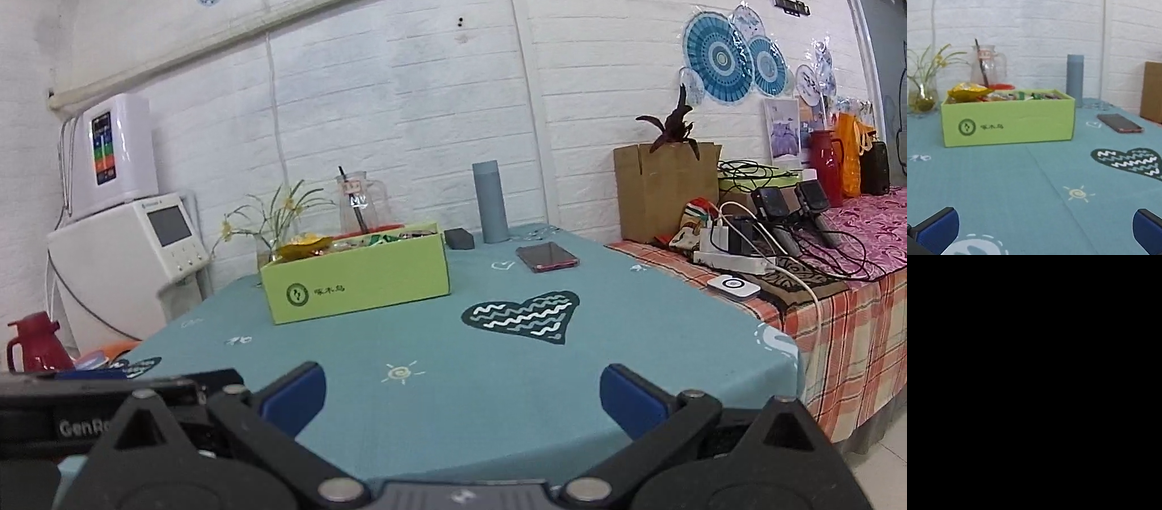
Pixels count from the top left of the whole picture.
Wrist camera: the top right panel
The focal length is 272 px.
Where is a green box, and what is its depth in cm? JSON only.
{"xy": [1007, 121], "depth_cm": 54.8}
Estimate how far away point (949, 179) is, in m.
0.413
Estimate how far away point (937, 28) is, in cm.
87.2
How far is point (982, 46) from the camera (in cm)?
86.9
